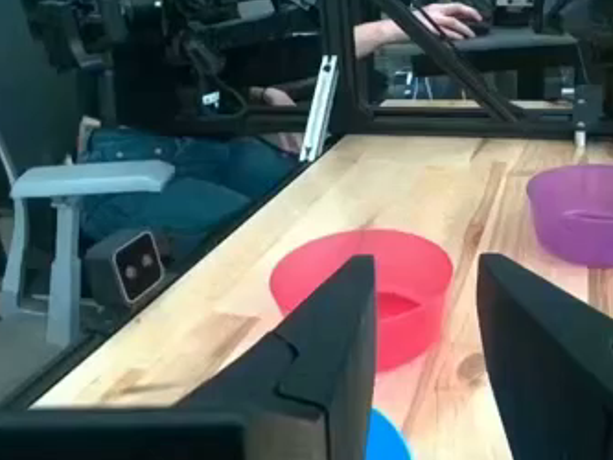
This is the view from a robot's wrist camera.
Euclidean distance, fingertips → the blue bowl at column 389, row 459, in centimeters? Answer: 17.2 cm
